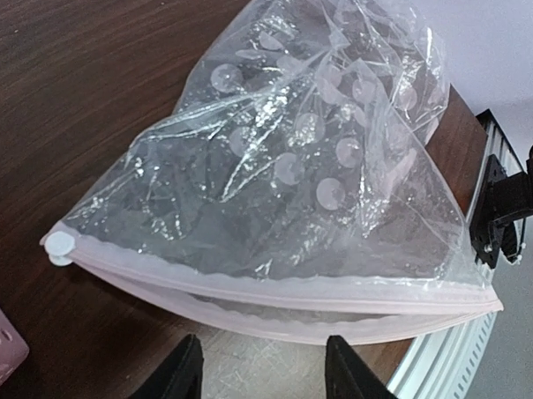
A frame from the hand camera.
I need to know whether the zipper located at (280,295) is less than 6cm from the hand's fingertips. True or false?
true
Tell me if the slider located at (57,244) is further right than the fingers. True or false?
false
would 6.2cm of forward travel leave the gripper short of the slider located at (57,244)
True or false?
false
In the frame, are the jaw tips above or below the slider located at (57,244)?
below
